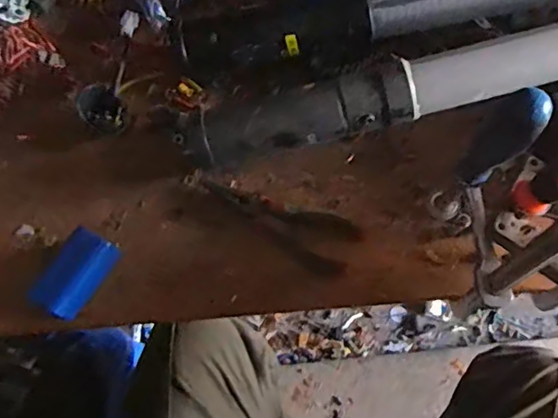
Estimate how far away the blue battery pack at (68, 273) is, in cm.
44.6
